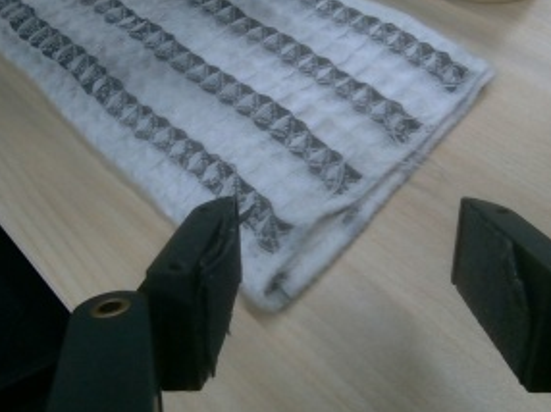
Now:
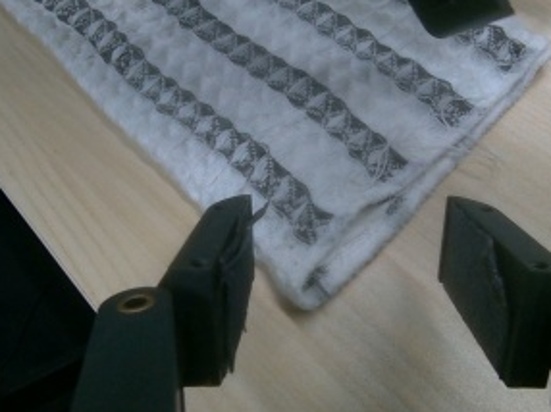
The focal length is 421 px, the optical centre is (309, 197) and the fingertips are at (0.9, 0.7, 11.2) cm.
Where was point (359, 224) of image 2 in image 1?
[317, 233]
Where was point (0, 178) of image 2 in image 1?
out of view
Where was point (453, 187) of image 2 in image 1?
[405, 198]
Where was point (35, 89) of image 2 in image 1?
[22, 120]
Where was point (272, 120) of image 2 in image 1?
[240, 142]
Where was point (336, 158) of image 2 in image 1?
[297, 175]
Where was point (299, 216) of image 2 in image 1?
[263, 227]
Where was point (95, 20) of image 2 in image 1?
[77, 55]
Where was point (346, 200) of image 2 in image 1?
[306, 212]
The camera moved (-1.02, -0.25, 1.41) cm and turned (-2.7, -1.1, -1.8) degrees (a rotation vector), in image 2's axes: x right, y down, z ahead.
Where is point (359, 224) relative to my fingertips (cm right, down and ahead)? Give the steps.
In image 1: (317, 233)
Lens distortion: small
With the camera's turn undone = (317, 233) rotated by (2.7, 1.1, 1.8) degrees = (324, 213)
Disparity in x = 324 - 359 = -35 px
Pixels from centre = 324 - 309 = 15 px
Depth = (focal length * move right - pixels from centre * move ahead) / disparity = (421 * (-1.02) - 15 * 1.41) / (-35) = (-429.42 - 21.15) / (-35) = -450.57 / (-35) = 12.9 cm
Right of the camera = (x - centre x) * depth / focal length = (359 - 309) * 12.9 / 421 = 1.5 cm
Down from the camera = (y - centre y) * depth / focal length = (224 - 197) * 12.9 / 421 = 0.8 cm
From the fingertips = (right, down, depth) - fingertips = (1.5, 0.8, 12.9) - (0.9, 0.7, 11.2) = (0.6, 0.1, 1.7) cm
Between the fingers? no
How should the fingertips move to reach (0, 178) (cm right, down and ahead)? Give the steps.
In image 1: out of view, so can't triangulate
Depth ~ 14.5 cm
Right of the camera ~ -10.8 cm
Down from the camera ~ -0.7 cm
From the fingertips = (right, down, depth) - fingertips = (-10.8, -0.7, 14.5) - (0.9, 0.7, 11.2) = (-11.7, -1.4, 3.3) cm
Between the fingers? no
